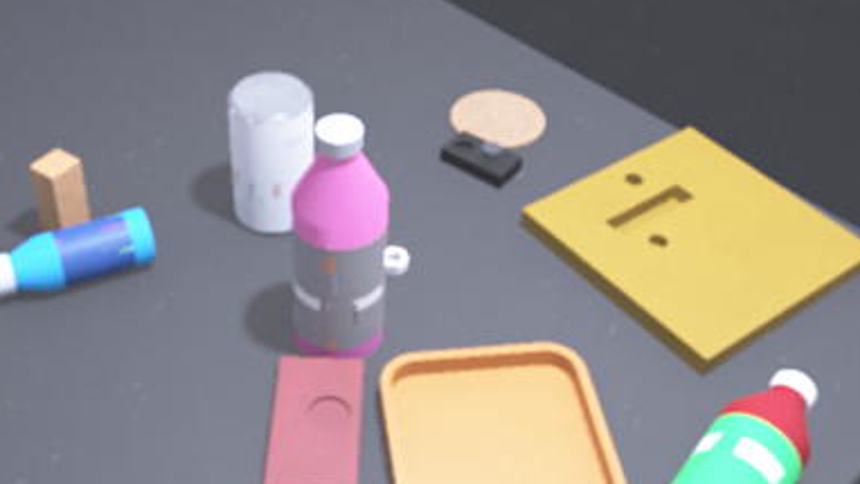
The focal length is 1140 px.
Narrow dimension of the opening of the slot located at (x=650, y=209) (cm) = 2.1
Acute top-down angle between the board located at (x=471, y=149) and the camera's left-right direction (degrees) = 36
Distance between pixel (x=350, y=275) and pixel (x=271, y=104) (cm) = 17.1
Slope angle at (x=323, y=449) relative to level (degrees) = 0
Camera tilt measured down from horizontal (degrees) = 42
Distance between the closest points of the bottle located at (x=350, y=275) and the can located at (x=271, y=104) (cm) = 8.3
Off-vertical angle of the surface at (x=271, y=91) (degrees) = 90
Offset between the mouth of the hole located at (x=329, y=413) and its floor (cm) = 0.4
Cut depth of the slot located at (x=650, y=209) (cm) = 1.6
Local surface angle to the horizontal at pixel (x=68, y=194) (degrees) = 89
